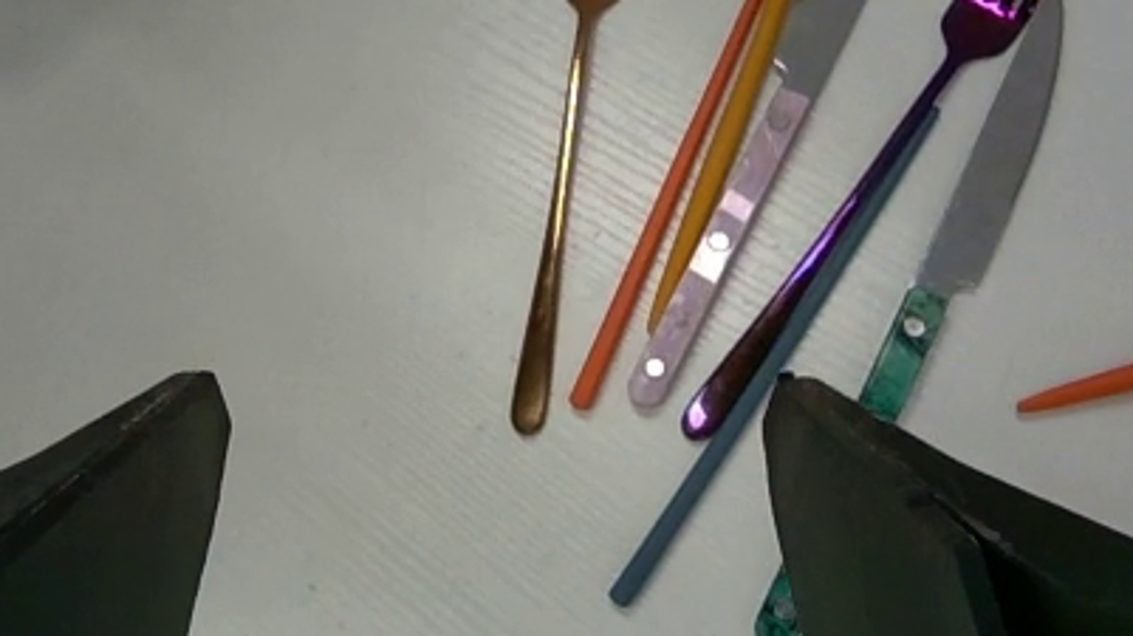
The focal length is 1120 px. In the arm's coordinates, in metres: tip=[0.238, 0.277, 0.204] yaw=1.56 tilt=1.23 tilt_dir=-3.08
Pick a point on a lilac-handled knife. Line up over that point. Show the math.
Lilac-handled knife: at (795, 122)
Where the gripper would land: (639, 549)
Error right in the picture ~ 0.058 m
Error up in the picture ~ 0.134 m
Picture right, in the arm's axes = (cos(yaw), sin(yaw)) = (cos(1.56), sin(1.56)) = (0.011, 1.000)
Picture up, in the arm's axes = (-sin(yaw), cos(yaw)) = (-1.000, 0.011)
Move = error right * picture right + error up * picture up = 0.058 * (0.011, 1.000) + 0.134 * (-1.000, 0.011) = (-0.133, 0.059) m
Target = tip + move = (0.238, 0.277) + (-0.133, 0.059) = (0.105, 0.336) m
Distance to move = sqrt((-0.133)**2 + 0.059**2) = 0.145 m
Lined up already (within 0.02 m)? 0.145 >= 0.02, so no
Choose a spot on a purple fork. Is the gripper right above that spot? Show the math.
Purple fork: at (817, 252)
Where the gripper would land: (639, 549)
Error right in the picture ~ 0.060 m
Error up in the picture ~ 0.089 m
Picture right, in the arm's axes = (cos(yaw), sin(yaw)) = (cos(1.56), sin(1.56)) = (0.011, 1.000)
Picture up, in the arm's axes = (-sin(yaw), cos(yaw)) = (-1.000, 0.011)
Move = error right * picture right + error up * picture up = 0.060 * (0.011, 1.000) + 0.089 * (-1.000, 0.011) = (-0.088, 0.061) m
Target = tip + move = (0.238, 0.277) + (-0.088, 0.061) = (0.150, 0.338) m
Distance to move = sqrt((-0.088)**2 + 0.061**2) = 0.107 m
Lined up (within 0.02 m)? 0.107 >= 0.02, so no
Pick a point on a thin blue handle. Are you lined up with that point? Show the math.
Thin blue handle: at (676, 524)
Where the gripper would land: (639, 549)
Error right in the picture ~ 0.011 m
Error up in the picture ~ 0.007 m
Picture right, in the arm's axes = (cos(yaw), sin(yaw)) = (cos(1.56), sin(1.56)) = (0.011, 1.000)
Picture up, in the arm's axes = (-sin(yaw), cos(yaw)) = (-1.000, 0.011)
Move = error right * picture right + error up * picture up = 0.011 * (0.011, 1.000) + 0.007 * (-1.000, 0.011) = (-0.007, 0.011) m
Target = tip + move = (0.238, 0.277) + (-0.007, 0.011) = (0.231, 0.288) m
Distance to move = sqrt((-0.007)**2 + 0.011**2) = 0.013 m
Lined up (within 0.02 m)? 0.013 < 0.02, so yes
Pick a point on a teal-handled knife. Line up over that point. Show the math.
Teal-handled knife: at (970, 207)
Where the gripper would land: (639, 549)
Error right in the picture ~ 0.108 m
Error up in the picture ~ 0.101 m
Picture right, in the arm's axes = (cos(yaw), sin(yaw)) = (cos(1.56), sin(1.56)) = (0.011, 1.000)
Picture up, in the arm's axes = (-sin(yaw), cos(yaw)) = (-1.000, 0.011)
Move = error right * picture right + error up * picture up = 0.108 * (0.011, 1.000) + 0.101 * (-1.000, 0.011) = (-0.100, 0.109) m
Target = tip + move = (0.238, 0.277) + (-0.100, 0.109) = (0.138, 0.386) m
Distance to move = sqrt((-0.100)**2 + 0.109**2) = 0.148 m
Lined up already (within 0.02 m)? 0.148 >= 0.02, so no
